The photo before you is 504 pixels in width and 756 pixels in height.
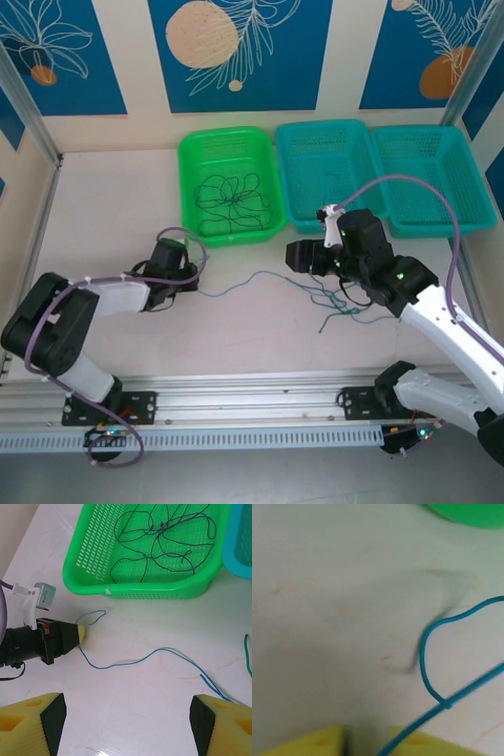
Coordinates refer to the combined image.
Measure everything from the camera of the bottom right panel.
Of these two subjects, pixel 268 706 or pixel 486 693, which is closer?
pixel 268 706

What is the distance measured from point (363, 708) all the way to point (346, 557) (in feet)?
0.170

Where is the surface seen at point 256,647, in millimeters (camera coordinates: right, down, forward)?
(-38, 5, 91)

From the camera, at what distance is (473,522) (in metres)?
0.110

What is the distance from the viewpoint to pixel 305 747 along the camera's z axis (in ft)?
0.248

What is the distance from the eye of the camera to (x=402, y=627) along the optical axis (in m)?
0.107

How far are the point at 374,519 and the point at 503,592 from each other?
5.9 cm

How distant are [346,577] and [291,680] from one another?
0.039 metres

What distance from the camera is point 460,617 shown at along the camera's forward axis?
0.114m

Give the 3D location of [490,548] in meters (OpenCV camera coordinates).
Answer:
(0.046, -0.033, 0.124)

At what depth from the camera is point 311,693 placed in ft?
0.308

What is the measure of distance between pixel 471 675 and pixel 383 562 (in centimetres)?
5.3

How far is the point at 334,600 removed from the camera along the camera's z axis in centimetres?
10.1

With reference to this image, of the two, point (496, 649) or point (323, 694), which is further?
point (496, 649)

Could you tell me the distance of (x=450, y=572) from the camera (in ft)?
0.381

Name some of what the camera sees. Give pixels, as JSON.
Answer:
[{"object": "blue cable", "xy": [477, 675]}]

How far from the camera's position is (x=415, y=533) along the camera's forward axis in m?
0.114
